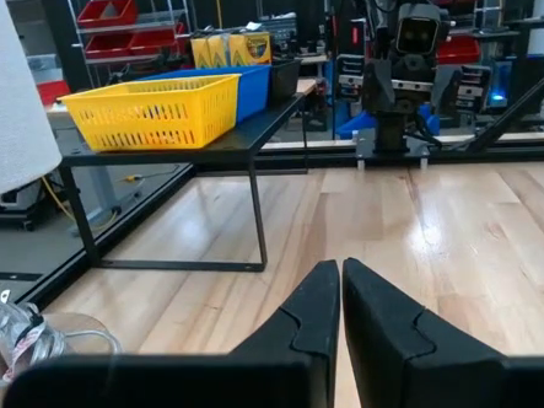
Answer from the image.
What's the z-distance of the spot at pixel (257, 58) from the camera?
23.0 in

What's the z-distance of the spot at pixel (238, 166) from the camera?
30.0 in

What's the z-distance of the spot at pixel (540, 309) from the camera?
12.6 in

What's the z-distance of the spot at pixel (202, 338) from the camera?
13.6 in

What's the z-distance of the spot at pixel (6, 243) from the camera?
102.4 in

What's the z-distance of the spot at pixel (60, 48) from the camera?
192.6 in

